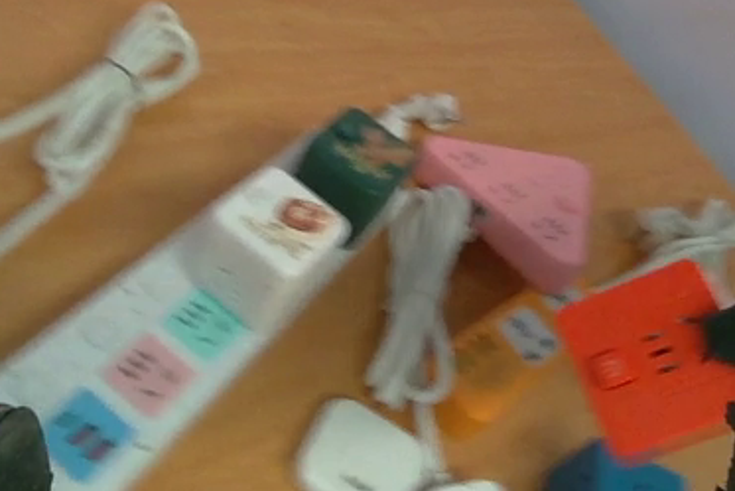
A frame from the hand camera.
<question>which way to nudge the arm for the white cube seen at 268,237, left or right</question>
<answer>Left</answer>
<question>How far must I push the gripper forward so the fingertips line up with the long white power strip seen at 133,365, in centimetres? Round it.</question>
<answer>~22 cm</answer>
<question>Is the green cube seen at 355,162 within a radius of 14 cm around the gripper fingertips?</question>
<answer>No</answer>
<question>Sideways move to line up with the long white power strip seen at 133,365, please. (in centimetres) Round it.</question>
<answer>12 cm to the left</answer>
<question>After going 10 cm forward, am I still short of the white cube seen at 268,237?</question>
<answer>Yes</answer>
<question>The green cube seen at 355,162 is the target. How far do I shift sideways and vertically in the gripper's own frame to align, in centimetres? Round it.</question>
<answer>2 cm to the left, 11 cm down</answer>
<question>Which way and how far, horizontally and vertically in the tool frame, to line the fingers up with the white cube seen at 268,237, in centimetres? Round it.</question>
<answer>6 cm to the left, 12 cm down</answer>
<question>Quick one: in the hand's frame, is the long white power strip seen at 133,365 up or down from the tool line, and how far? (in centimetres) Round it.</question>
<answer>17 cm down</answer>
